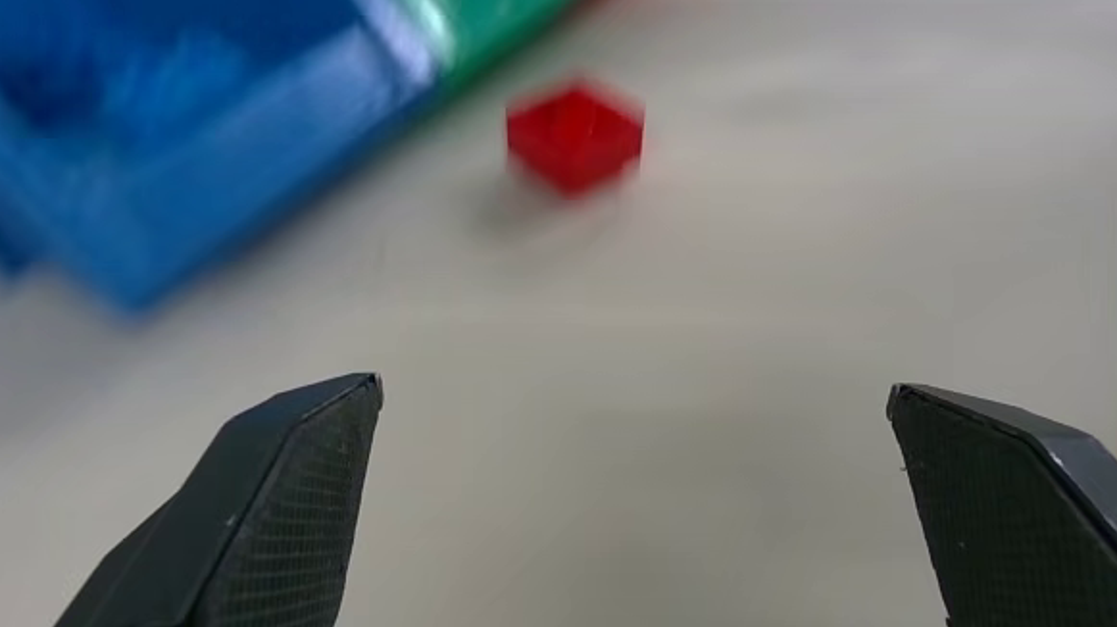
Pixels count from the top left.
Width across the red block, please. Probably around 4.1cm.
